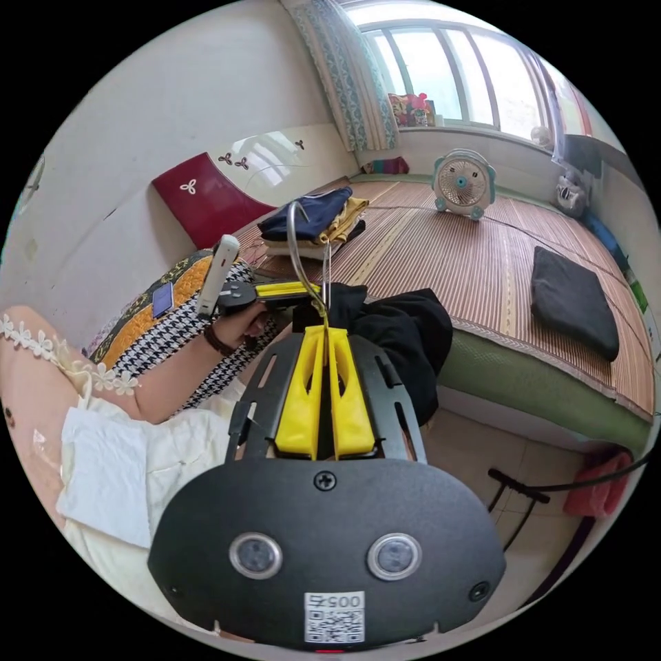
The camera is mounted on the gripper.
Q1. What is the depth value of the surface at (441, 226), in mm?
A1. 709

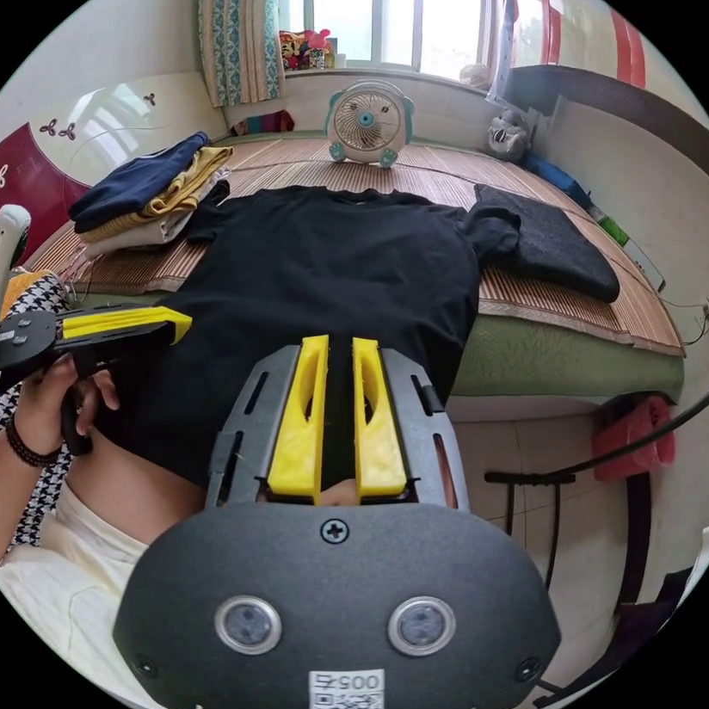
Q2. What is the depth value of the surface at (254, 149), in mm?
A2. 1017

